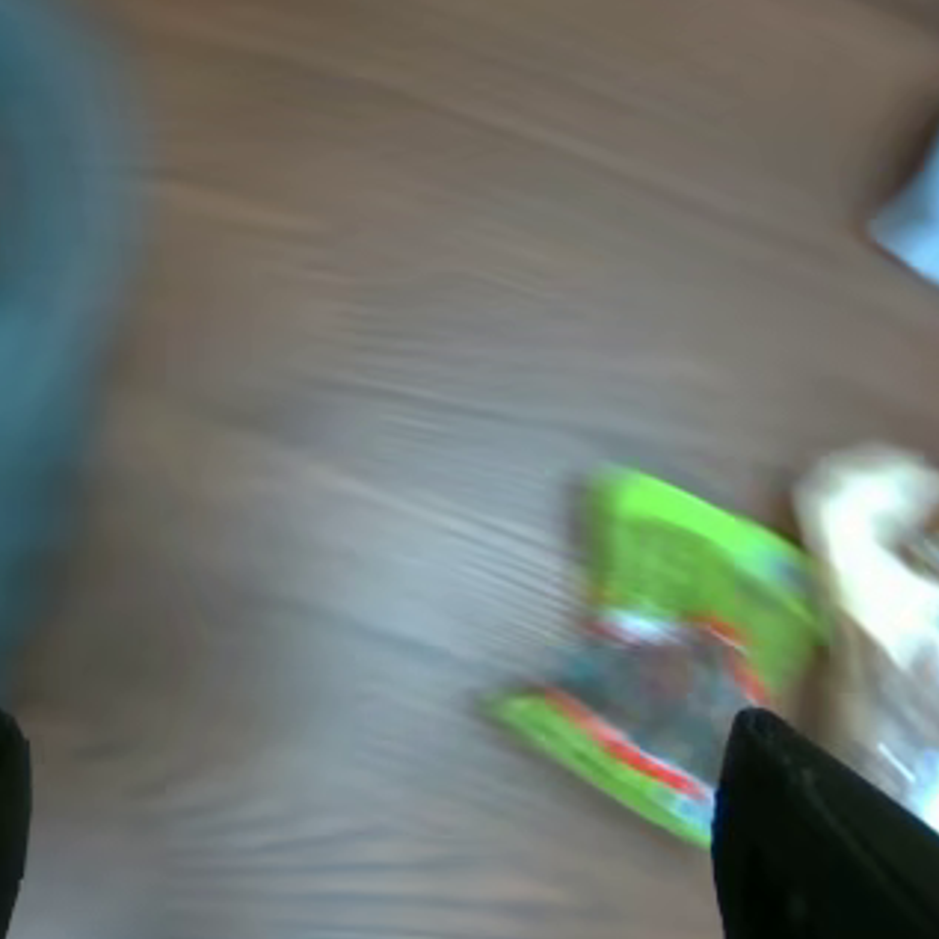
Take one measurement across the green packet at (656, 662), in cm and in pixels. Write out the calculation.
Actual size ≈ 15.1 cm
Opposite edges: (596, 783), (730, 516)
Apparent size = √((730 - 596)² + (783 - 516)²) = 299 px
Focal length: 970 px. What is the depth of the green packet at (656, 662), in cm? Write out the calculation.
Depth = focal length · actual size / apparent size = 970 · 15.1 / 299 = 49.0 cm
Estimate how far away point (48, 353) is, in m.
0.493
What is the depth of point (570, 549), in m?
0.506
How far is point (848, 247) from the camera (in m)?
0.553
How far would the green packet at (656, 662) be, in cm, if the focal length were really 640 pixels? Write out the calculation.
Depth = focal length · actual size / apparent size = 640 · 15.1 / 299 = 32.3 cm
